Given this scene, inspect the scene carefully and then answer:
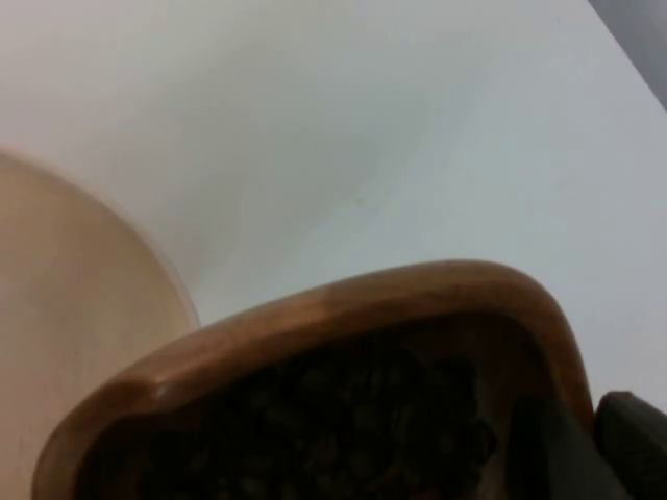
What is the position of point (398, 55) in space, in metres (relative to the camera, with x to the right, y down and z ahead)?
(0.040, -0.128, 0.383)

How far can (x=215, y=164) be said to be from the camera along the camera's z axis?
1.112 ft

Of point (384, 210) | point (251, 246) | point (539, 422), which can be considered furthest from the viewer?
point (384, 210)

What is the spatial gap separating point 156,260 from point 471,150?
0.204 m

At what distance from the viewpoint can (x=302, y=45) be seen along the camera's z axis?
0.361 meters

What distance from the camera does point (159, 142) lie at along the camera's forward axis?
32.9cm

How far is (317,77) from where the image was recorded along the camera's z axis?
363 millimetres

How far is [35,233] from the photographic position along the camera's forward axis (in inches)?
11.88

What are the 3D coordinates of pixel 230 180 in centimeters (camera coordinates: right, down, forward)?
(-5.5, -4.7, 34.2)

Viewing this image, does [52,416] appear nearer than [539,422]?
No

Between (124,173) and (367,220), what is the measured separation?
5.32 inches

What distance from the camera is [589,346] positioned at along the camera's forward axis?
42.3cm

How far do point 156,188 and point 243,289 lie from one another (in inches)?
2.70

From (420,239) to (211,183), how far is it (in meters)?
0.128

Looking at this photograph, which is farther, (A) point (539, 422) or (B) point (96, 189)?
(B) point (96, 189)

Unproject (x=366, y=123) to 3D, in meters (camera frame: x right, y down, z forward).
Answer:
(0.020, -0.085, 0.373)

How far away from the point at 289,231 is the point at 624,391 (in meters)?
0.257

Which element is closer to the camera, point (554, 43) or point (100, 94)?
point (100, 94)

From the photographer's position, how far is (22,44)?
0.309 meters

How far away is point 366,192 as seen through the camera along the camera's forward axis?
0.370 metres

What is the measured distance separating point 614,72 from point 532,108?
0.256 ft

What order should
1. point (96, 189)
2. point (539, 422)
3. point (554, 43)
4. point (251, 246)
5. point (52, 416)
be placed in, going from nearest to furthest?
1. point (539, 422)
2. point (52, 416)
3. point (96, 189)
4. point (251, 246)
5. point (554, 43)

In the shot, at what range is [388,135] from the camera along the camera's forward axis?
0.378 metres
